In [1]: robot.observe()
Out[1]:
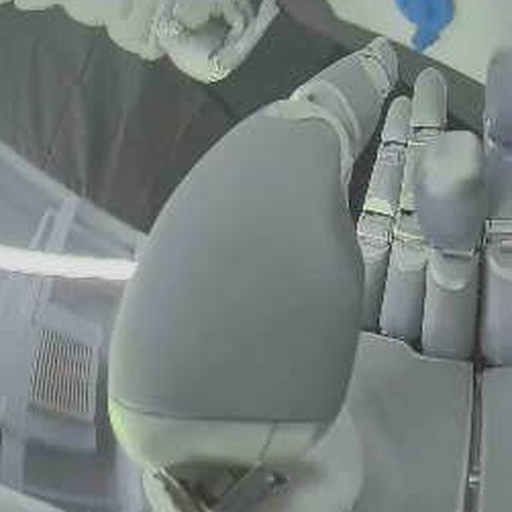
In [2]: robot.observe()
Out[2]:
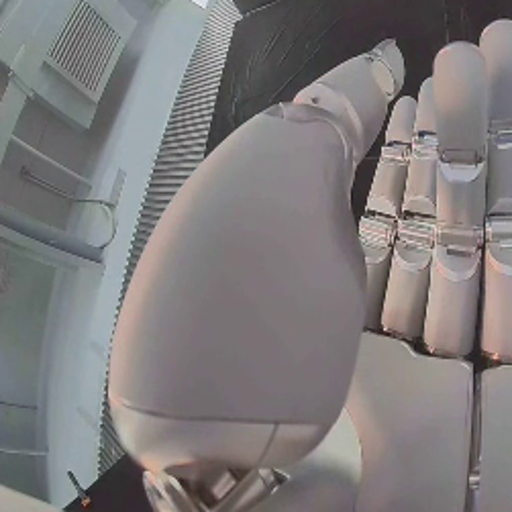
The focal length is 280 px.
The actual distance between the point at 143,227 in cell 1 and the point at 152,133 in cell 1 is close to forty centimetres.
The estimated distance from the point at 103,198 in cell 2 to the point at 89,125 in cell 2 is forty-five centimetres.
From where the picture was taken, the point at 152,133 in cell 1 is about one hundred twenty-one centimetres away.
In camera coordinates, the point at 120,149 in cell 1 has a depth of one hundred twenty-two centimetres.
